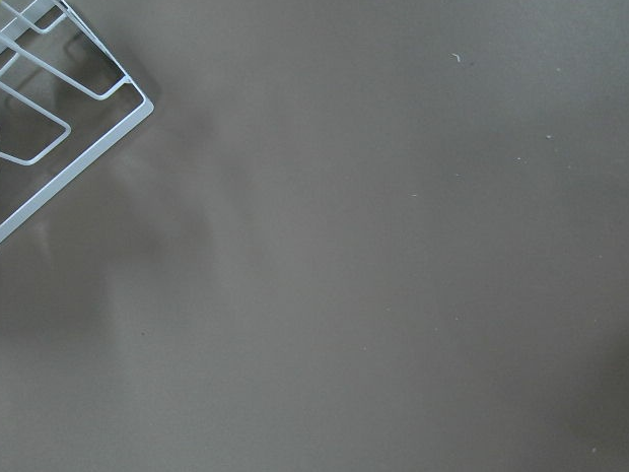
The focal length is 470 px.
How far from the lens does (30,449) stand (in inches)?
12.84

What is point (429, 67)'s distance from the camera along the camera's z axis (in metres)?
0.341

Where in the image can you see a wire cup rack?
[47, 127]

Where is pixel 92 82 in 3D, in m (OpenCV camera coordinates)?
(-0.171, -0.119, 0.365)

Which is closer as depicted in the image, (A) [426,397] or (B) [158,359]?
(A) [426,397]

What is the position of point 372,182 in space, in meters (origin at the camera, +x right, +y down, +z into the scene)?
(0.041, -0.038, 0.332)

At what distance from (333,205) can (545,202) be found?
0.142 metres

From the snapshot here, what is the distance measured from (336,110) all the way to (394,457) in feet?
0.785

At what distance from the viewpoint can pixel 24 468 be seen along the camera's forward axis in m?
0.325

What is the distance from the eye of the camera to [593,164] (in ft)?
1.045

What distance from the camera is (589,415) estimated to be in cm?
29.4

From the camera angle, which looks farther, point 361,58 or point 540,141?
point 361,58

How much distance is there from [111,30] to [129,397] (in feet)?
0.916

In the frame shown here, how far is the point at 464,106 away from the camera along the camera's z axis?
0.334 meters

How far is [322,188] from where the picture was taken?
33.5 centimetres

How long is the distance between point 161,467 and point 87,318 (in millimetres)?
116

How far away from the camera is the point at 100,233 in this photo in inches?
13.63

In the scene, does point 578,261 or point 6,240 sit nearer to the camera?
point 578,261
